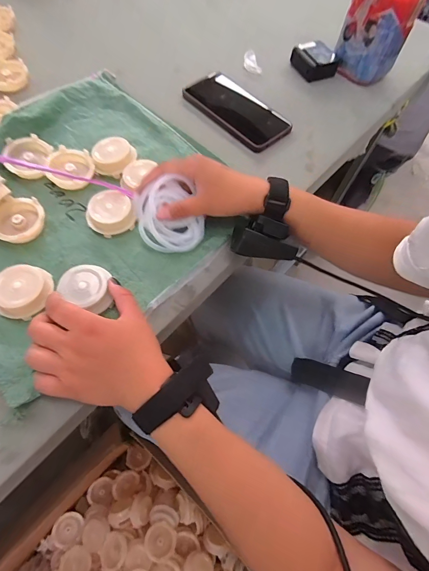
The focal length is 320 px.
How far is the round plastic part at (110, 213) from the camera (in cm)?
36.9
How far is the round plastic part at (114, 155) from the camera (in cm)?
40.9
